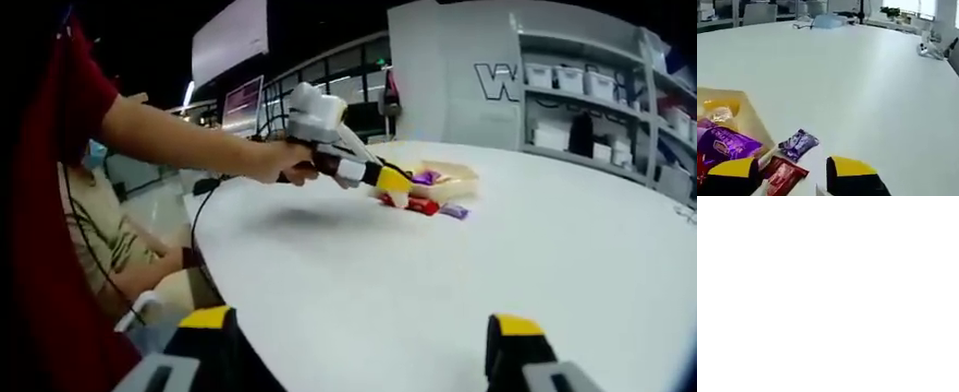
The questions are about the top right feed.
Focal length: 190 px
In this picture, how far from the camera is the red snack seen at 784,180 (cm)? 14.2 cm
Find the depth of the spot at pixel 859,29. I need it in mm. 1265 mm
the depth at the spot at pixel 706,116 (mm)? 179 mm
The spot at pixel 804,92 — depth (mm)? 319 mm
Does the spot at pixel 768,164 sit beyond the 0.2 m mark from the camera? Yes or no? no
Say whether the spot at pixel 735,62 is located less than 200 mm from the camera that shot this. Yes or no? no
